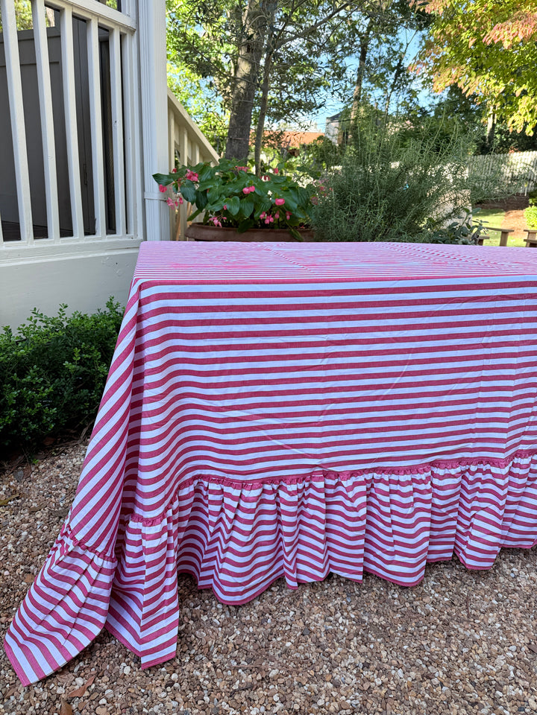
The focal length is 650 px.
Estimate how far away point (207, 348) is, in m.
1.353
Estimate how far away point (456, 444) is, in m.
1.527
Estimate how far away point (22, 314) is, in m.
2.146
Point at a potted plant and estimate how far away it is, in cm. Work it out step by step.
Position in the image: (239, 202)
Endpoints: (159, 186), (308, 216)
Apparent size = sqrt((308 - 159)^2 + (216 - 186)^2) = 152 px
Physical size ≈ 61.4 cm
Depth = focal length * physical size / apparent size = 650 * 61.4 / 152 = 262.6 cm
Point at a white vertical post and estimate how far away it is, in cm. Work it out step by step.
Position in the image: (71, 121)
Endpoints: (64, 7), (80, 237)
Apparent size = sqrt((80 - 64)^2 + (237 - 7)^2) = 231 px
Physical size ≈ 80.4 cm
Depth = focal length * physical size / apparent size = 650 * 80.4 / 231 = 226.2 cm
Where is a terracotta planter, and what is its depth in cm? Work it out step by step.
Position in the image: (242, 237)
Endpoints: (185, 232), (312, 237)
Apparent size = sqrt((312 - 185)^2 + (237 - 232)^2) = 127 px
Physical size ≈ 50.5 cm
Depth = focal length * physical size / apparent size = 650 * 50.5 / 127 = 258.5 cm
